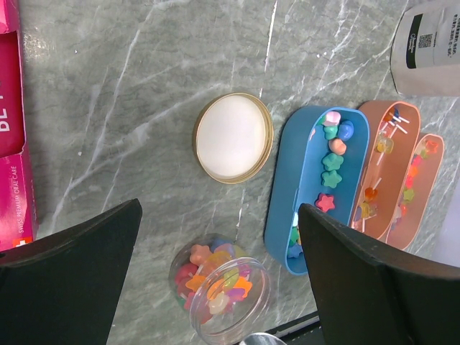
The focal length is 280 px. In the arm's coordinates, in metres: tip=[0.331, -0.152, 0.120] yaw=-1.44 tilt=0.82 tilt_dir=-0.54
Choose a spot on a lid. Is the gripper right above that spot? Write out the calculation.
Lid: at (233, 127)
Spot straight below the gripper: (151, 165)
Offset right in the image ≈ 0.080 m
Offset up in the image ≈ 0.028 m
Image right, in the arm's axes = (cos(yaw), sin(yaw)) = (cos(-1.44), sin(-1.44)) = (0.130, -0.991)
Image up, in the arm's axes = (-sin(yaw), cos(yaw)) = (0.991, 0.130)
Move = offset right × image right + offset up × image up = 0.080 × (0.130, -0.991) + 0.028 × (0.991, 0.130) = (0.038, -0.076) m
Goal = tip + move = (0.331, -0.152) + (0.038, -0.076) = (0.369, -0.228) m
Length of the move = √(0.038² + (-0.076)²) = 0.085 m
Lined up (within 0.02 m)? 0.085 ≥ 0.02, so no
